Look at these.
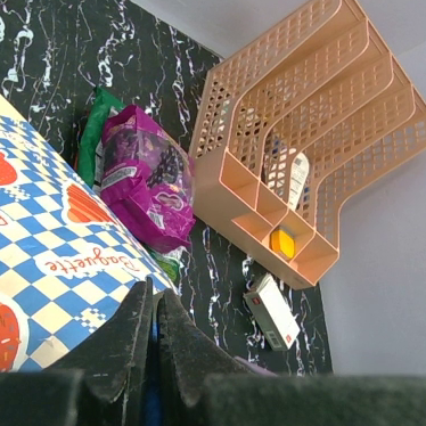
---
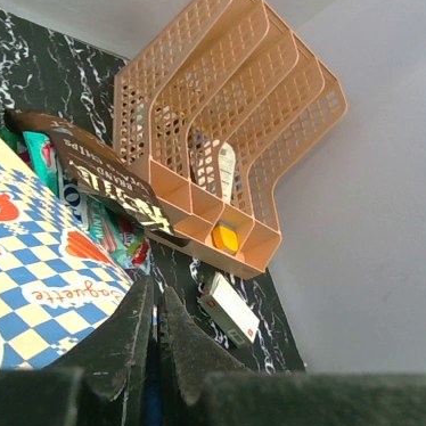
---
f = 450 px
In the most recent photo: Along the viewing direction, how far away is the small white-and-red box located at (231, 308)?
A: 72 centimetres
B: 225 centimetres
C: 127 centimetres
A
